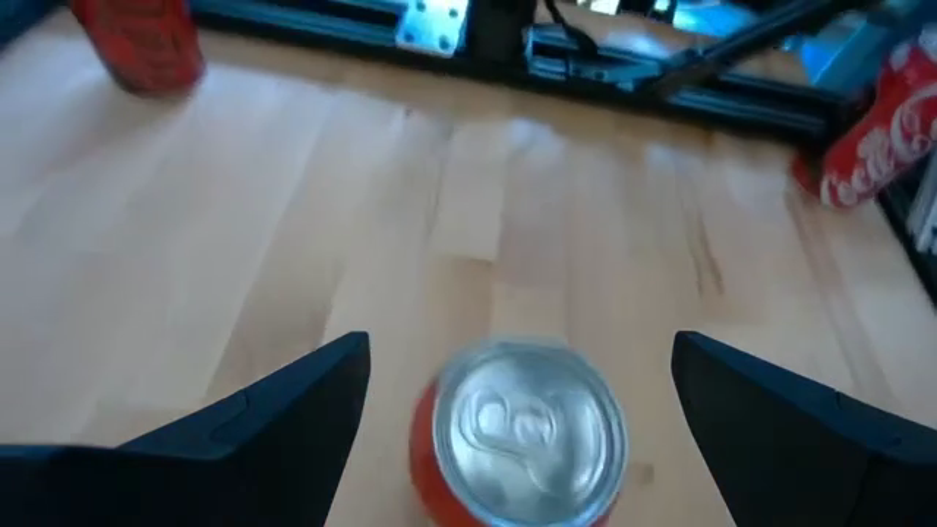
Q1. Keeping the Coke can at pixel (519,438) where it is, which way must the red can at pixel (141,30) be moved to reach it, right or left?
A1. Right.

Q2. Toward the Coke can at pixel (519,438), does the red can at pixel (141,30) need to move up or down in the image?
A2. Down.

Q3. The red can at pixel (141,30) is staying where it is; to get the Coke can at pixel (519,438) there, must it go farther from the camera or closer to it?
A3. Farther.

